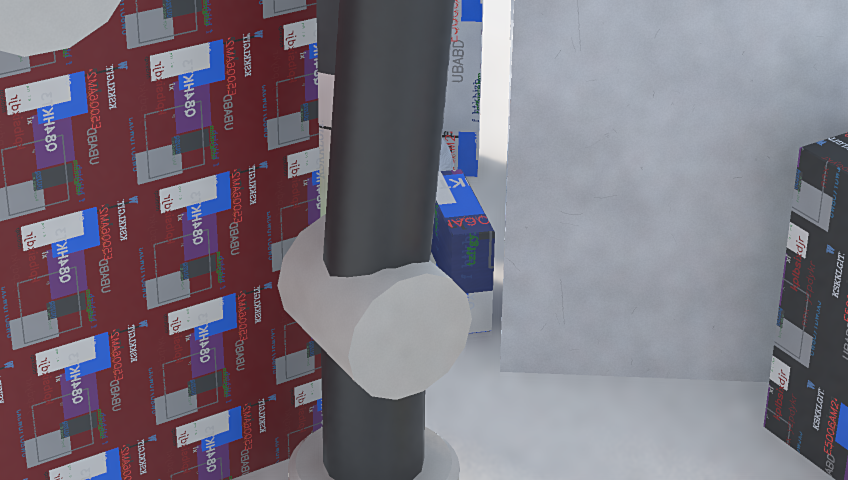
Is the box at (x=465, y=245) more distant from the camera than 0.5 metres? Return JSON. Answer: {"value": true}
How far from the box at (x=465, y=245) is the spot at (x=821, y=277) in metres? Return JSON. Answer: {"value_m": 0.220}
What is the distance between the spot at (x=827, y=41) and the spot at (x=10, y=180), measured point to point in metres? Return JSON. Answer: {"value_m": 0.424}
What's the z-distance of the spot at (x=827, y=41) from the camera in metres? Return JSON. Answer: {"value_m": 0.928}
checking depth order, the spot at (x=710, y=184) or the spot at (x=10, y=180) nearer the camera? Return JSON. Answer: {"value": "spot at (x=10, y=180)"}
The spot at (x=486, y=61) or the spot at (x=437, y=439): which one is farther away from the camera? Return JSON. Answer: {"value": "spot at (x=486, y=61)"}
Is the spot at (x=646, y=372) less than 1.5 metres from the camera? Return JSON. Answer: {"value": true}
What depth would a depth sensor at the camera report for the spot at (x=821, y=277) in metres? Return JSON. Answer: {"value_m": 0.921}
